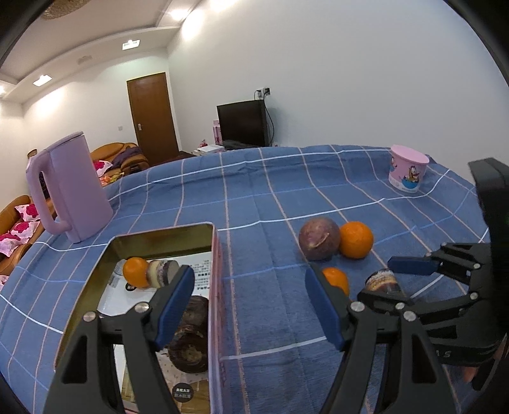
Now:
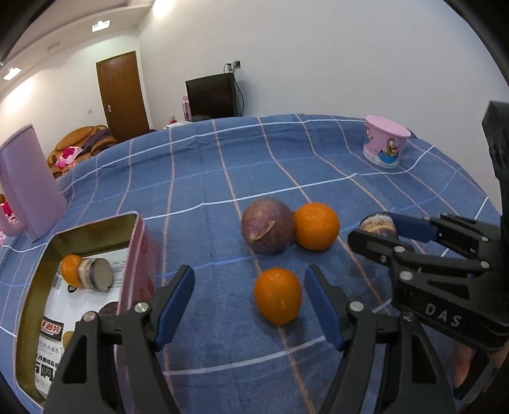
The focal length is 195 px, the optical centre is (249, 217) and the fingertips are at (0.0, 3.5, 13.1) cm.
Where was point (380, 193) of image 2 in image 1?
[404, 215]
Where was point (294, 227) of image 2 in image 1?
[340, 239]
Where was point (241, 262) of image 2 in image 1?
[298, 267]
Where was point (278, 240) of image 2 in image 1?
[330, 248]
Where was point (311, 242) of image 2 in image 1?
[353, 251]
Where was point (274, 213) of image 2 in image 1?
[327, 227]
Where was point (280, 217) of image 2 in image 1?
[332, 230]
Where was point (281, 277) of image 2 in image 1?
[335, 274]
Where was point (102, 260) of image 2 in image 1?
[174, 262]
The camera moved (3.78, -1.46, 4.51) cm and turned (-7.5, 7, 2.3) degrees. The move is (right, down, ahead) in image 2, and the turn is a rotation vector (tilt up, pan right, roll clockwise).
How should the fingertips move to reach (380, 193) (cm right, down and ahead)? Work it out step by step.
Match in image 1: (404, 215)
Lens distortion: too large to triangulate
Estimated depth ≈ 22.6 cm
Right of the camera ≈ 18.4 cm
Down from the camera ≈ -3.4 cm
From the fingertips = (right, down, depth) - fingertips = (18.4, -3.4, 22.6) - (0.0, 3.5, 13.1) = (18.4, -6.9, 9.5) cm
Between the fingers? no
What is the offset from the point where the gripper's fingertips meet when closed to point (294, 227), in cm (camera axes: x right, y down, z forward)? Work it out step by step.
Match in image 1: (340, 239)
Lens distortion: too large to triangulate
Estimated depth ≈ 16.6 cm
Right of the camera = (x - centre x) × depth / focal length = (294 - 249) × 16.6 / 195 = 3.8 cm
Down from the camera = (y - centre y) × depth / focal length = (227 - 217) × 16.6 / 195 = 0.9 cm
From the fingertips = (right, down, depth) - fingertips = (3.8, 0.9, 16.6) - (0.0, 3.5, 13.1) = (3.8, -2.6, 3.5) cm
Between the fingers? no
